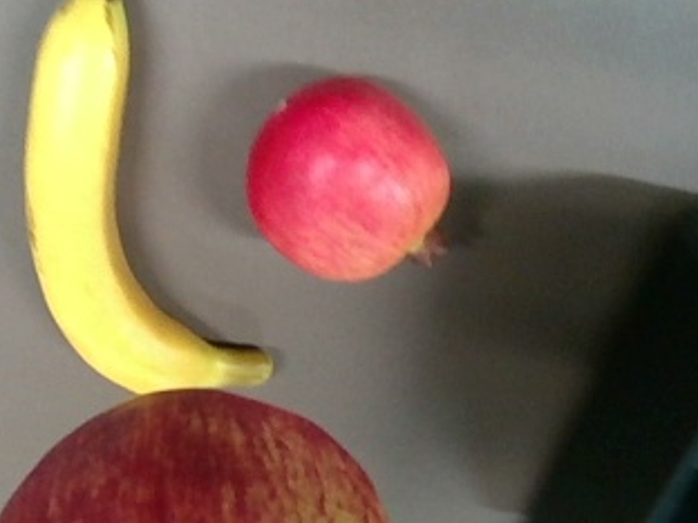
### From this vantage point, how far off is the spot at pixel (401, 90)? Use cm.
~37.7 centimeters

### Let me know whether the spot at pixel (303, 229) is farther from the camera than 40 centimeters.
no

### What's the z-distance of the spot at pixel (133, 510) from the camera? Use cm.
~12.5 centimeters

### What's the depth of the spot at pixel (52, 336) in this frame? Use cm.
~40.8 centimeters

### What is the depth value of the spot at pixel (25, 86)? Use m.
~0.360 meters

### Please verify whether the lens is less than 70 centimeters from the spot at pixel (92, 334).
yes

